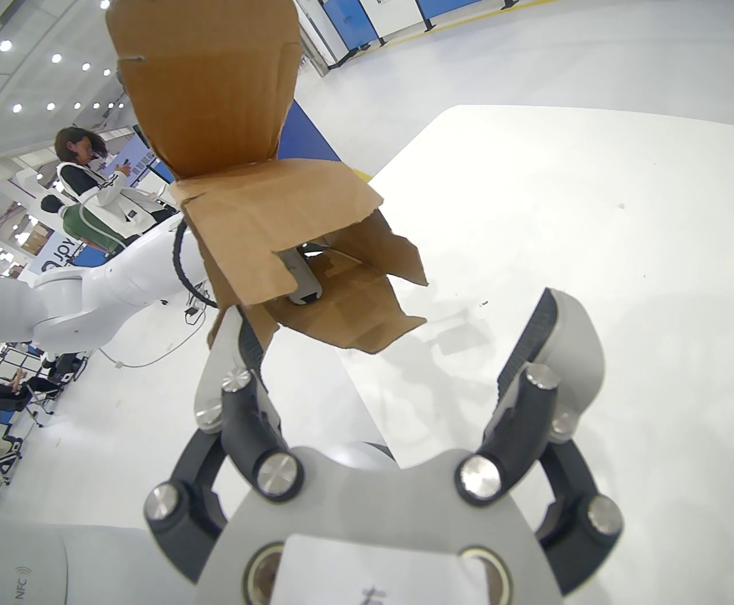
1. Which one is more distant from the lens: pixel (389, 501) or pixel (636, 91)?
pixel (636, 91)
2. Not the pixel distance, the real one: how far is pixel (361, 170) from pixel (443, 471)? Report lengths in meters. Number only.
2.622
3. How much further from the lens than pixel (443, 471) is pixel (361, 170)? Report lengths in meters. Number only.
2.365
4. Is pixel (619, 160) nearer to the point the photo was taken from than pixel (191, 339)? (yes/no)
yes
5. How far off is pixel (218, 367) from pixel (191, 339)? Report lengths in meters. Number only.
2.780
